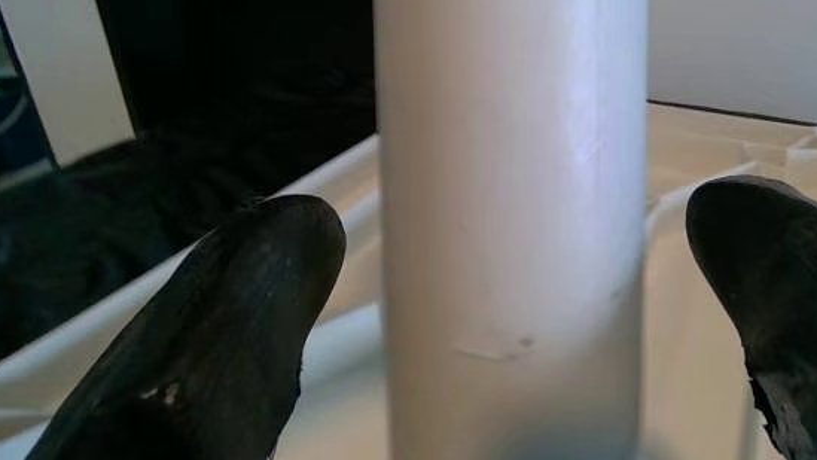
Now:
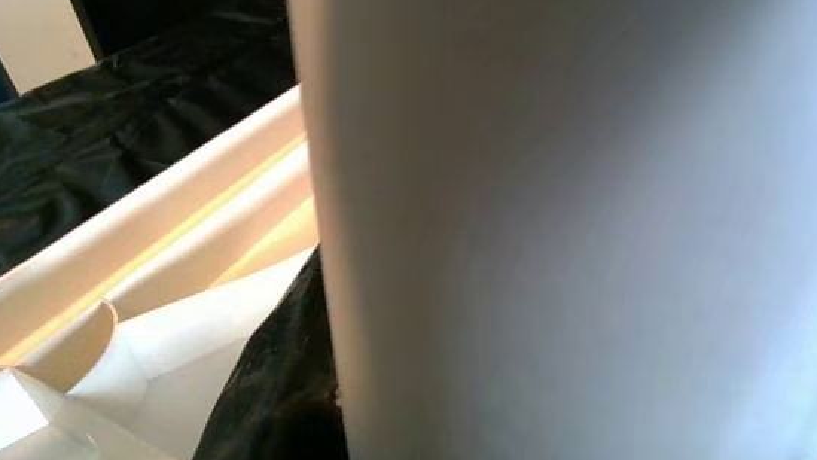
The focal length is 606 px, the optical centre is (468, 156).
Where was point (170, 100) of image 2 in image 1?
[208, 170]
